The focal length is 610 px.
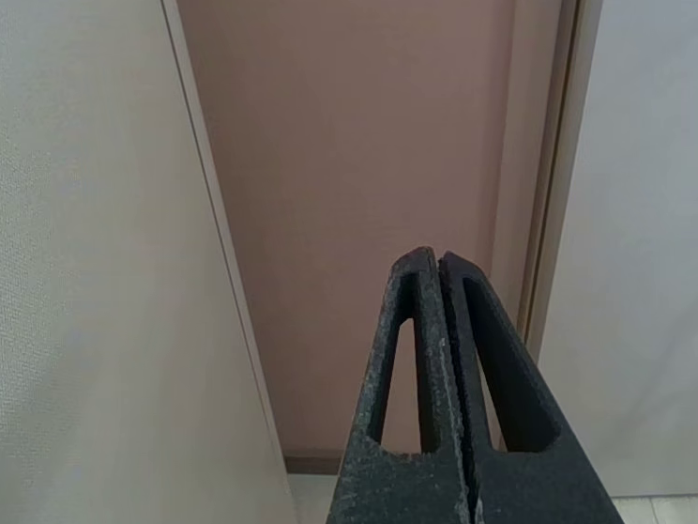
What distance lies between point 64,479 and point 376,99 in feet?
1.270

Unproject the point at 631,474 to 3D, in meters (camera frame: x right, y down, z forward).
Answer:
(0.356, 0.268, 0.730)

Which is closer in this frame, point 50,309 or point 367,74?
point 50,309

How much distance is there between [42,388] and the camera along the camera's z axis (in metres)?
0.259

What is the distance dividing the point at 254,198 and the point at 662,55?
0.377 metres

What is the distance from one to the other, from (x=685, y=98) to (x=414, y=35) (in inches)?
8.52

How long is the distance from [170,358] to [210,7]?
0.293m

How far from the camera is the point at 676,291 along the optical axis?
558 millimetres

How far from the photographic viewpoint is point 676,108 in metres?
0.458

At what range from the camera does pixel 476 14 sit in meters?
0.484

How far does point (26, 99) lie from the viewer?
0.254 m

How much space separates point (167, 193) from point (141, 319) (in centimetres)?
8.7

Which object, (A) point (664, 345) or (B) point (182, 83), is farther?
(A) point (664, 345)

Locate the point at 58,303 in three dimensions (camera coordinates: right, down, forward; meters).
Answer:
(-0.127, 0.019, 0.271)

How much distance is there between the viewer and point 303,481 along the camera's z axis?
0.852m

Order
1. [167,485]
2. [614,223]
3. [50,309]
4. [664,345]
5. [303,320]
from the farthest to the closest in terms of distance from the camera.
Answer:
[303,320], [664,345], [614,223], [167,485], [50,309]

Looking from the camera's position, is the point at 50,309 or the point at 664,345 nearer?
the point at 50,309

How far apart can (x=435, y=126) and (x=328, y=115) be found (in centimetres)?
9.6

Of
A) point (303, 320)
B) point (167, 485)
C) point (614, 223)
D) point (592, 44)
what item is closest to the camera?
point (167, 485)

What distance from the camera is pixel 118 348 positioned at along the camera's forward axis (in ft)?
1.064

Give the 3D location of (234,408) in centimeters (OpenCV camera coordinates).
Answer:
(-9.9, 12.7, 52.3)

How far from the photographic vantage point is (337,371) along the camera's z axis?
74.2cm

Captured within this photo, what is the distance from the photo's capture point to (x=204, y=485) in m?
0.447
